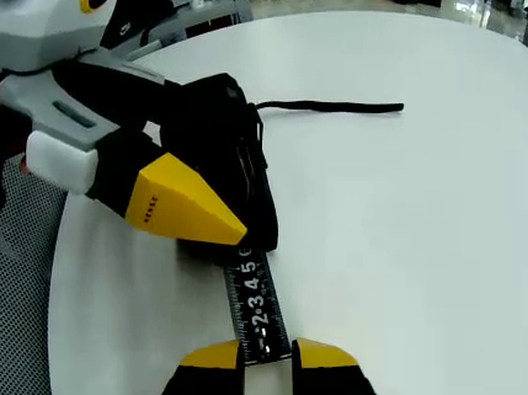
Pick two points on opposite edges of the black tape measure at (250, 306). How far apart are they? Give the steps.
Physical span ≈ 2.3 cm
Opposite edges: (232, 311), (277, 299)
Span in the image = √((277 − 232)² + (311 − 299)²) = 47 px
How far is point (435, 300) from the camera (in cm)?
12.8
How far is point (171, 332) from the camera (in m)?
0.139
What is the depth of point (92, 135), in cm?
7.6
